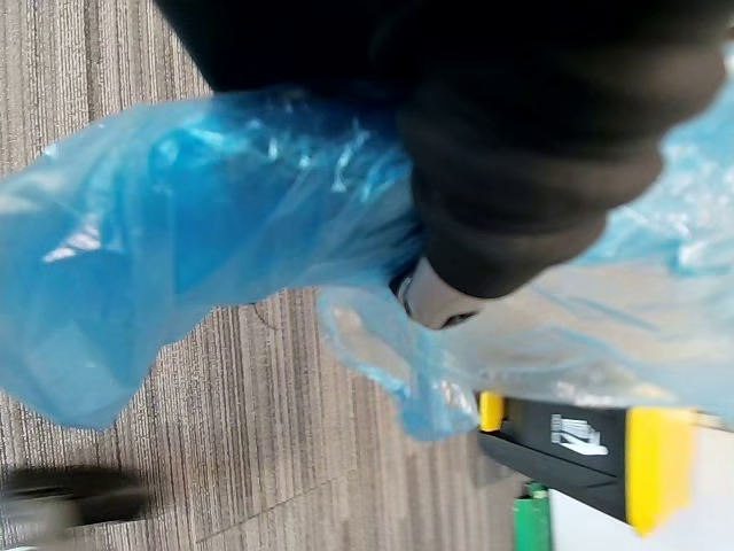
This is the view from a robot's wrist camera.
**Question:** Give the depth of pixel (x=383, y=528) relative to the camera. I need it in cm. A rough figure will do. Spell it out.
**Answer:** seventy-eight centimetres

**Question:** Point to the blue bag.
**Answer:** (x=196, y=217)

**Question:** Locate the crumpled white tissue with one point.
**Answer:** crumpled white tissue not visible

